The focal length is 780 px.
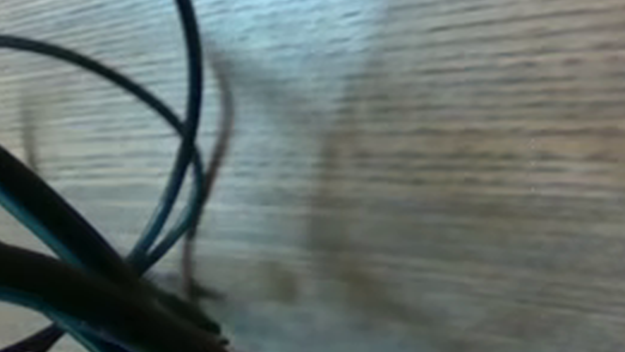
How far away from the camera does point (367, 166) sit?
190mm

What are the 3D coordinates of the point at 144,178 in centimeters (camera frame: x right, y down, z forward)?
(-5.1, 0.1, 23.2)

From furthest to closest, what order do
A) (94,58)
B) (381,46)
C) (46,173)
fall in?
(46,173)
(94,58)
(381,46)

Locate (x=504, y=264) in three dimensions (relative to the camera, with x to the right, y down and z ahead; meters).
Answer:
(0.041, 0.019, 0.176)

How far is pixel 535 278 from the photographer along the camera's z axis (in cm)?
17.2

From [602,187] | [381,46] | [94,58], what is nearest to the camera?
[602,187]

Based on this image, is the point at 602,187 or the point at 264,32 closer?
the point at 602,187

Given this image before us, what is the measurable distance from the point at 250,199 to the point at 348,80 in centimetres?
4.5

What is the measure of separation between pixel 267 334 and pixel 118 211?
0.06 meters

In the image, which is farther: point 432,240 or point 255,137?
point 255,137

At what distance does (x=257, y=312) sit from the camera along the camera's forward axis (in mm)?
216

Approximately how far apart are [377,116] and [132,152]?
84mm

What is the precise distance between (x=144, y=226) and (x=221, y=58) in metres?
0.06

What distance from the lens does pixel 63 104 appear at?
0.812 feet

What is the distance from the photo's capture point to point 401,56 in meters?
0.18

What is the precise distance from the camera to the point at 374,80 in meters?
0.19

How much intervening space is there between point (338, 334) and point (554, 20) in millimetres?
92

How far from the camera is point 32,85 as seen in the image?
255 millimetres

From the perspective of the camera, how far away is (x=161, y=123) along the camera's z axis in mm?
225

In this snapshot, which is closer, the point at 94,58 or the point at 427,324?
the point at 427,324

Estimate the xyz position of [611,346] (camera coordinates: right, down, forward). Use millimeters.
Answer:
(61, 35, 166)

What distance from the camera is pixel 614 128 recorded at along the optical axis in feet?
0.52

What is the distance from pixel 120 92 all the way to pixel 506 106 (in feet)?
0.39
